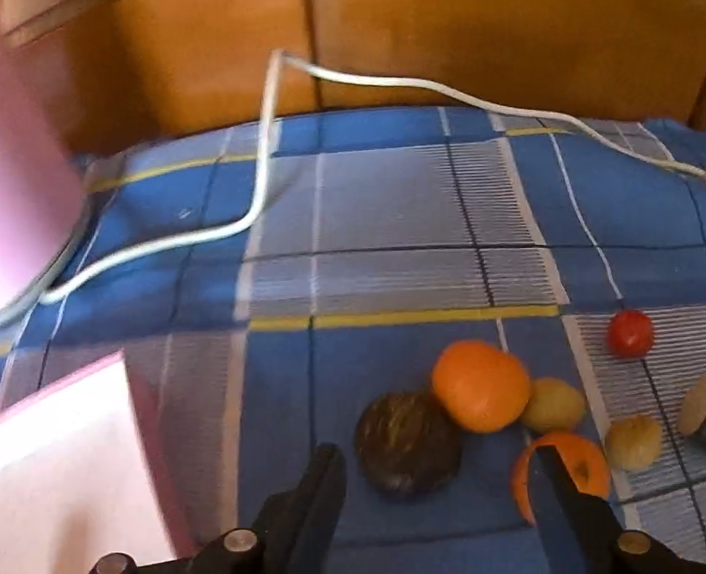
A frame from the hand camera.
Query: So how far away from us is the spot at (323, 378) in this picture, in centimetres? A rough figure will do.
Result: 20 centimetres.
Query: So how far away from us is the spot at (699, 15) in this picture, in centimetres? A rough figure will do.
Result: 27 centimetres.
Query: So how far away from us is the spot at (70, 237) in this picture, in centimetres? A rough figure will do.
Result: 27 centimetres.
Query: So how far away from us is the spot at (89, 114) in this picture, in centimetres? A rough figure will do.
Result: 35 centimetres.
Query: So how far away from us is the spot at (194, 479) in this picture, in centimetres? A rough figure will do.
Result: 17 centimetres.
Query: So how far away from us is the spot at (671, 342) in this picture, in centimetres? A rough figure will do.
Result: 20 centimetres.
